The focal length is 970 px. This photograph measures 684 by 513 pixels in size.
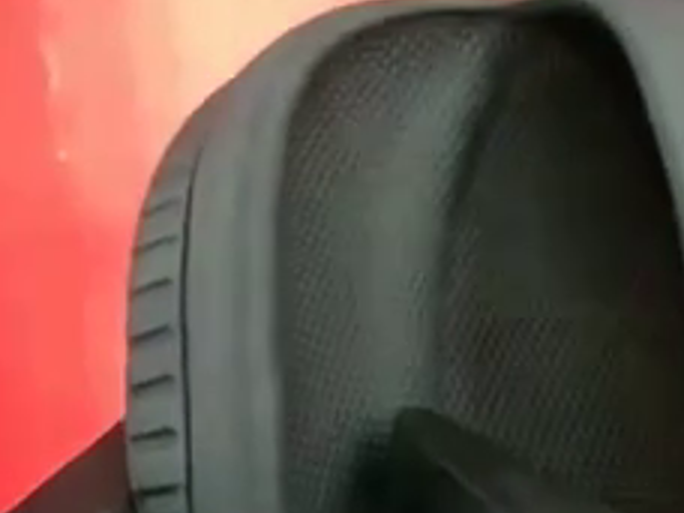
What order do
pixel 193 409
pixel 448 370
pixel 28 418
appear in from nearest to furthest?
pixel 193 409 < pixel 448 370 < pixel 28 418

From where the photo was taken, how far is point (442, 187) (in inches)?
4.66

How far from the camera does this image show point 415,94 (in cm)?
11.6

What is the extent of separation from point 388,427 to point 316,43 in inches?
1.71

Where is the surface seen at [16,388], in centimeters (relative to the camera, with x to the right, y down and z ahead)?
(-9.0, 3.7, 25.9)

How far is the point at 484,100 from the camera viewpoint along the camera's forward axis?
4.79 inches

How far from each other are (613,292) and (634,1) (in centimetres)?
3.5

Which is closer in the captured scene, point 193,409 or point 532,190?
point 193,409

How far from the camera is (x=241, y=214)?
0.325 feet

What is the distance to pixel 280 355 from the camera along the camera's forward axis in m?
0.097

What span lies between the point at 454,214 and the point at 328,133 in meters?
0.019

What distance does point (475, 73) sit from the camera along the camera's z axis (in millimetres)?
120

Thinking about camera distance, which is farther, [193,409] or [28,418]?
[28,418]

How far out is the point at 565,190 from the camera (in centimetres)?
12.6

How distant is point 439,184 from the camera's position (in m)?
0.118

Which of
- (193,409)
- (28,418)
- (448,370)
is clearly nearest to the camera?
(193,409)

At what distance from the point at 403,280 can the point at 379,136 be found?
17 millimetres

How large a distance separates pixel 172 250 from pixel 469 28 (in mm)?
47

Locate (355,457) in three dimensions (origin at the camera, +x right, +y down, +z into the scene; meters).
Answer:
(0.001, 0.021, 0.102)

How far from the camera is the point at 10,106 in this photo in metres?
0.284

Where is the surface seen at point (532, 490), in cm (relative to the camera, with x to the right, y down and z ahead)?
(1.6, 2.0, 8.5)
